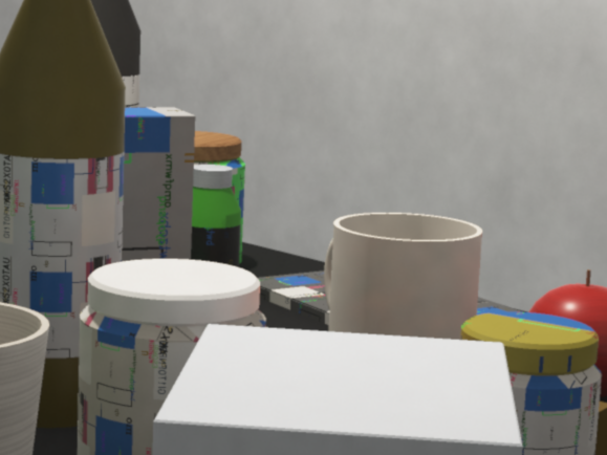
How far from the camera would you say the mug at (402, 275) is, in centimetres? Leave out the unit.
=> 93.1
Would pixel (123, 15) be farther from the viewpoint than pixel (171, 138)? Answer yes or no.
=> Yes
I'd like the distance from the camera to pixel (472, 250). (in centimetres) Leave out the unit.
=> 94.8
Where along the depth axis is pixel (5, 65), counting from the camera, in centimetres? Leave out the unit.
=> 84.5
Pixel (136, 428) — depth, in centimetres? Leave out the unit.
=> 72.7
